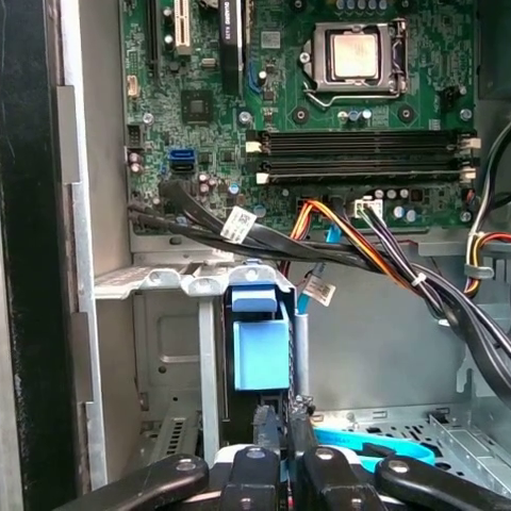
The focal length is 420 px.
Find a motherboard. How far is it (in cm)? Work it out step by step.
Location: (265, 103)
Edges: (126, 116), (474, 116)
Size in pixels = 474 - 126 = 348 px
Physical size ~ 24.4 cm
Distance from the camera = focal length * physical size / size in pixels = 420 * 24.4 / 348 = 29.4 cm
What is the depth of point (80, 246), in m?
0.14
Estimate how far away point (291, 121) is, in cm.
29.2
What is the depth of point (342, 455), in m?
0.11
